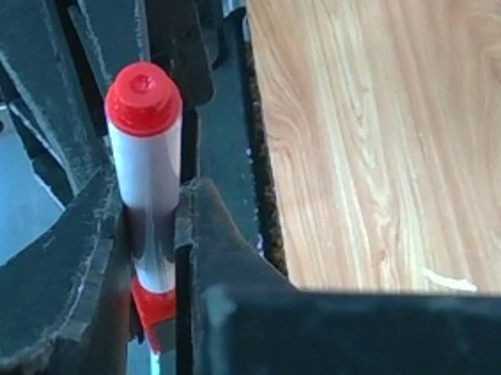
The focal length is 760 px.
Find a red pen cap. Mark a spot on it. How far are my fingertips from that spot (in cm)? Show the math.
Where the fingertips would meet: pixel (156, 186), depth: about 14.9 cm
Red pen cap: pixel (146, 107), depth: about 10.4 cm
Ahead = object depth - fingertip depth = 10.4 - 14.9 = -4.5 cm
Right of the fingertips: about 0.0 cm
Down from the fingertips: about -1.6 cm
Distance = sqrt(ahead^2 + right^2 + down^2) = sqrt((-4.5)^2 + 0.0^2 + (-1.6)^2) = 4.8 cm
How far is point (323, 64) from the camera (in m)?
0.511
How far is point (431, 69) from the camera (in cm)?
43.5
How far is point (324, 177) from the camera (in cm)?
47.9
